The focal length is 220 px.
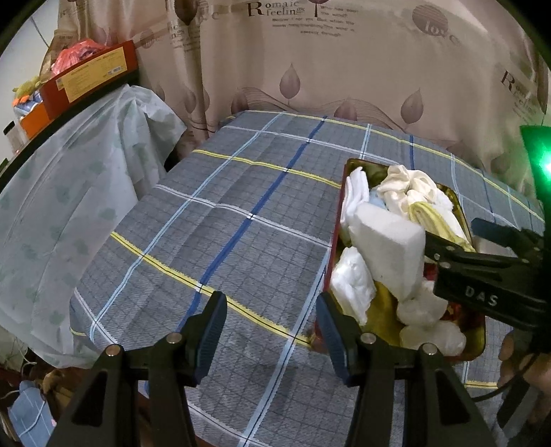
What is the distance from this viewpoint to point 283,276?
0.216 meters

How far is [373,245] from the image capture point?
16.8 cm

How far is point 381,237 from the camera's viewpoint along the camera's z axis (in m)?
0.157

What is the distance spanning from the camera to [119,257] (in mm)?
233

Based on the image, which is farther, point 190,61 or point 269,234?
point 190,61

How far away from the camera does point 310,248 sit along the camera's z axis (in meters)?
0.238

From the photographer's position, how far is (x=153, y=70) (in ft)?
1.648

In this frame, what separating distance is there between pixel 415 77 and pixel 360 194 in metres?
0.366

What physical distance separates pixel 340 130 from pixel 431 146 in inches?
8.60

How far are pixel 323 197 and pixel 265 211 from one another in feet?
0.269

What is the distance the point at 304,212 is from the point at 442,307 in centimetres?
19.3

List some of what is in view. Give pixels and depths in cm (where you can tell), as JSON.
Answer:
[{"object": "curtain", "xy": [345, 65], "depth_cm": 36.2}, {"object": "green lamp", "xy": [543, 160]}, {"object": "plaid cloth", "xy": [239, 223], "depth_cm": 26.2}]

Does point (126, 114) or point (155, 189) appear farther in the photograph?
point (126, 114)

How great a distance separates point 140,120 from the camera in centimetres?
56.9

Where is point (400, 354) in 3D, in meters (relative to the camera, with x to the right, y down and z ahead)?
(0.050, 0.051, 0.064)

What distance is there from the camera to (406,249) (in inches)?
5.47

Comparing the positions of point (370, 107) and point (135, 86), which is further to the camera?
point (135, 86)

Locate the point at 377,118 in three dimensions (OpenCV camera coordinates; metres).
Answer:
(0.236, -0.247, 0.422)
